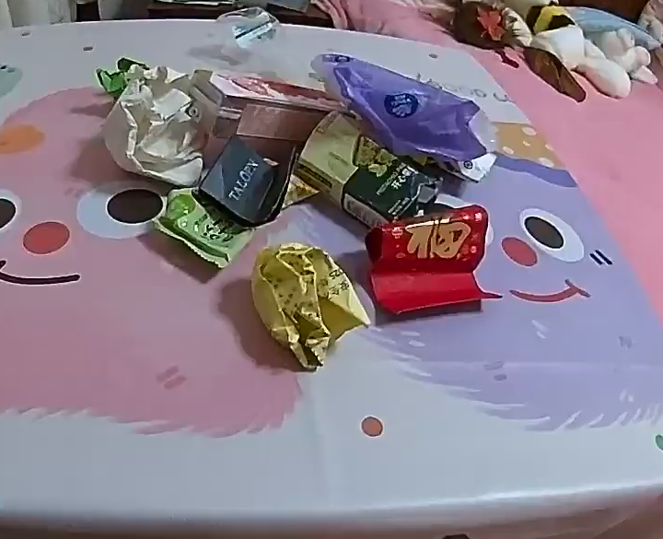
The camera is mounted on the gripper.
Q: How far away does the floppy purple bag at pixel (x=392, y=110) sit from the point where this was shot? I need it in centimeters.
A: 42.5 cm
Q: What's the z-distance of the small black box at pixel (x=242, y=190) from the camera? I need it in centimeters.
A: 39.0 cm
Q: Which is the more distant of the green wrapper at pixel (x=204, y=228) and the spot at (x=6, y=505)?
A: The green wrapper at pixel (x=204, y=228)
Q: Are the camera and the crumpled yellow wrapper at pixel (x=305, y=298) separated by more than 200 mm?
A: Yes
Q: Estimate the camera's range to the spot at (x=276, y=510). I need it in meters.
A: 0.261 m
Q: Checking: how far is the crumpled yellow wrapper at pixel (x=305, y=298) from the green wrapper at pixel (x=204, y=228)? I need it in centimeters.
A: 10.1 cm
